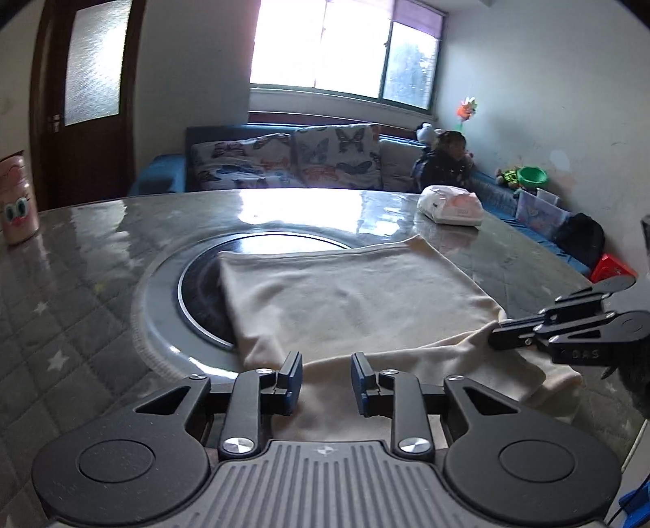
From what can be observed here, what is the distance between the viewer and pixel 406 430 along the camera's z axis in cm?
6.7

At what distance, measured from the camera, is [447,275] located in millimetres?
362

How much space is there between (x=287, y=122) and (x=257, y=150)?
620mm

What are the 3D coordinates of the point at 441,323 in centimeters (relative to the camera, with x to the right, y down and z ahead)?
(11.3, 3.7, 28.3)

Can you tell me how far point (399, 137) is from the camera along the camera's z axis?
8.137 feet

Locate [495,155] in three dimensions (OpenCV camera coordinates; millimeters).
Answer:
(1537, -1196, 2262)

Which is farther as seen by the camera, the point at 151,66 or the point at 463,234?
the point at 151,66

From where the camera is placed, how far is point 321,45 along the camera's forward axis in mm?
2167

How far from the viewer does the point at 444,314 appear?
0.295 metres

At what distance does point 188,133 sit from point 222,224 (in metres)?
1.584

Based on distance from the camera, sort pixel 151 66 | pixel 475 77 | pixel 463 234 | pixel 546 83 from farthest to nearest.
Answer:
pixel 475 77 → pixel 546 83 → pixel 151 66 → pixel 463 234

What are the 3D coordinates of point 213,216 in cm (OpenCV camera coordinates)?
(-18.0, -11.0, 44.8)

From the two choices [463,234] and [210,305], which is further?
[463,234]

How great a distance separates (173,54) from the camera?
1291mm

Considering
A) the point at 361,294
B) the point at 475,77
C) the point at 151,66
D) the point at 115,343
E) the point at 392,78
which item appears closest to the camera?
the point at 115,343

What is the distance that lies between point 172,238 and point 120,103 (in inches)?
77.73

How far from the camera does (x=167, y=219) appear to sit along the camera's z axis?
16.73 inches

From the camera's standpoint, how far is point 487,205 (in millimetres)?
2114

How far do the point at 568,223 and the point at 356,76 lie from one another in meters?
2.325

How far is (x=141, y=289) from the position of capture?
0.273 metres

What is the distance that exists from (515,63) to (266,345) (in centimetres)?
305.5

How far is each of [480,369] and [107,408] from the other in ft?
0.936

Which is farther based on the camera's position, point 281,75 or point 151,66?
point 281,75
